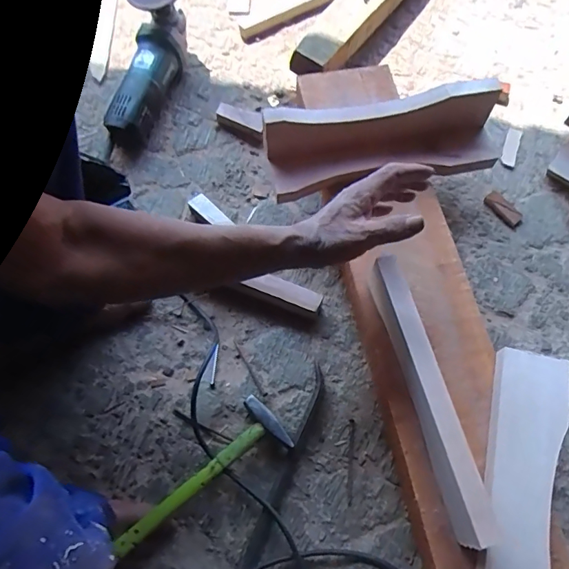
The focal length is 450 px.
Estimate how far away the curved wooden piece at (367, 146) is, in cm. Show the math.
Edge pixels: (263, 140), (494, 107)
Actual size ~ 32.4 cm
Size in the image = sqrt((494 - 263)**2 + (140 - 107)**2) = 233 px
Distance = focal length * actual size / size in the image = 450 * 32.4 / 233 = 62.6 cm
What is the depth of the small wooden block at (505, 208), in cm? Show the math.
Edge pixels: (487, 194), (519, 225)
Actual size ~ 7.1 cm
Size in the image = sqrt((519 - 487)**2 + (225 - 194)**2) = 45 px
Distance = focal length * actual size / size in the image = 450 * 7.1 / 45 = 71.0 cm
